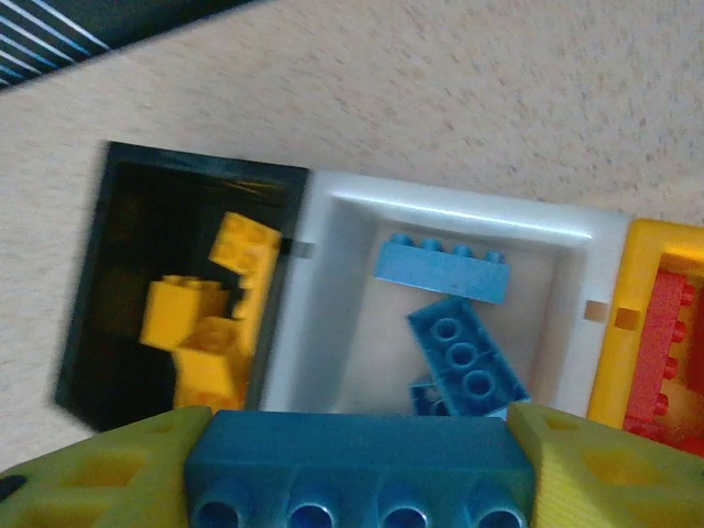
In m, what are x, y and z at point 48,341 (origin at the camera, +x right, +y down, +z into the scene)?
(-0.236, 0.057, 0.330)

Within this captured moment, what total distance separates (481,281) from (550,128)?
0.318ft

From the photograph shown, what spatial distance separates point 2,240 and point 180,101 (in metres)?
0.198

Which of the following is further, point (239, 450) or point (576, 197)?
point (576, 197)

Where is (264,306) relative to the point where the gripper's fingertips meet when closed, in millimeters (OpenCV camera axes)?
(-40, -18, 92)

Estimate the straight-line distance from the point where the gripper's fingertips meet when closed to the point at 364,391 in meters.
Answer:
0.160

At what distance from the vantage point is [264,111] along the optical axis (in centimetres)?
28.2

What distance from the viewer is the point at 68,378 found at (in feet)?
0.723

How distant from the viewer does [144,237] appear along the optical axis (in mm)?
244

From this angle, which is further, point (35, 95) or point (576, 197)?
point (35, 95)

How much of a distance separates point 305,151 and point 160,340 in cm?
14.5

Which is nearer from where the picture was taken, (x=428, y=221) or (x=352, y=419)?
(x=352, y=419)

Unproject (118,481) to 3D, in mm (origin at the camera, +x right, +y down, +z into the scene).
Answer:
(-37, 33, 67)

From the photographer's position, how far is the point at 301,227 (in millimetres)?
183

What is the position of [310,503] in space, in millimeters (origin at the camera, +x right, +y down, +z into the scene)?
(-7, 38, 70)

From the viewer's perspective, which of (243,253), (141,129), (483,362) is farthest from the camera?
(141,129)

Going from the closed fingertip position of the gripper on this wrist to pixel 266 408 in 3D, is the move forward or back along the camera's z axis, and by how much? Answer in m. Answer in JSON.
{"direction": "forward", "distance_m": 0.090}

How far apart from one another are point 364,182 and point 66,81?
306 mm

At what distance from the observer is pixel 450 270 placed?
20.4cm

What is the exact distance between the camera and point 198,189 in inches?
10.31

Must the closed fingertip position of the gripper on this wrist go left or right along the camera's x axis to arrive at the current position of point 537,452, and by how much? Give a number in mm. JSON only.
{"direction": "right", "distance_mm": 32}

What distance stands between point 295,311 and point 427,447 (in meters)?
0.110

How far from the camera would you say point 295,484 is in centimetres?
7.4

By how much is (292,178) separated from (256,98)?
12.8cm

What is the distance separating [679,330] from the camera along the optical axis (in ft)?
0.588

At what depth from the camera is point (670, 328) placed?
177 mm

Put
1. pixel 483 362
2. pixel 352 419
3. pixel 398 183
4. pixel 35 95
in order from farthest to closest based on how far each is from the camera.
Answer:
1. pixel 35 95
2. pixel 483 362
3. pixel 398 183
4. pixel 352 419
